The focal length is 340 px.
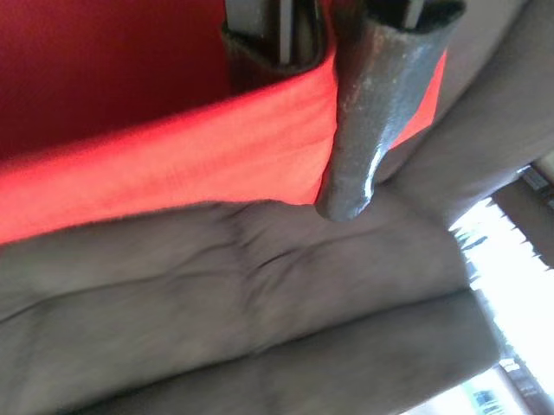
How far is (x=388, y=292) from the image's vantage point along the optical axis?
84.7 centimetres

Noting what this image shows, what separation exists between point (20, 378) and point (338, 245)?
652mm

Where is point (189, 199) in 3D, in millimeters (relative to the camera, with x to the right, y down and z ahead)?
(-19, -2, 71)

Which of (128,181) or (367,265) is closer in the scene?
(128,181)

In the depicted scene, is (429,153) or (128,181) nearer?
(128,181)

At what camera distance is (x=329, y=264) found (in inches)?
31.94

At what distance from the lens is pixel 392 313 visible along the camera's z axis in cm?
83.9

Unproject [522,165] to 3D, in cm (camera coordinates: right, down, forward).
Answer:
(60.0, -11.2, 83.7)

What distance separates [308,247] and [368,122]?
0.754 meters

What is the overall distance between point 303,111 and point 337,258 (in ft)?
2.561

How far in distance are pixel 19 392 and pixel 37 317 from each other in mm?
112

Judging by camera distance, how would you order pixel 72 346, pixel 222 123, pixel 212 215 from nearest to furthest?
pixel 222 123 → pixel 72 346 → pixel 212 215

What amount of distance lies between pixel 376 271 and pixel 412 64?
0.830 m

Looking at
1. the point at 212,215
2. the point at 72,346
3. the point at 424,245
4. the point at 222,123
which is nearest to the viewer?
the point at 222,123

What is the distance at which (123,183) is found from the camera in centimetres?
6.8

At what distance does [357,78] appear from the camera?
63mm

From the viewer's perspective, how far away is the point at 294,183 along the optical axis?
0.238 ft

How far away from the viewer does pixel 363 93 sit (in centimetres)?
6.4

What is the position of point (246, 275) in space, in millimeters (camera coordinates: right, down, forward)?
(-74, 143, 758)

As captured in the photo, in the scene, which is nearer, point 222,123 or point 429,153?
point 222,123

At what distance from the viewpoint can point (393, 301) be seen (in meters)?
0.852

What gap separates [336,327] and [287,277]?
16.6 cm

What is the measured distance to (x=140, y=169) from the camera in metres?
0.066
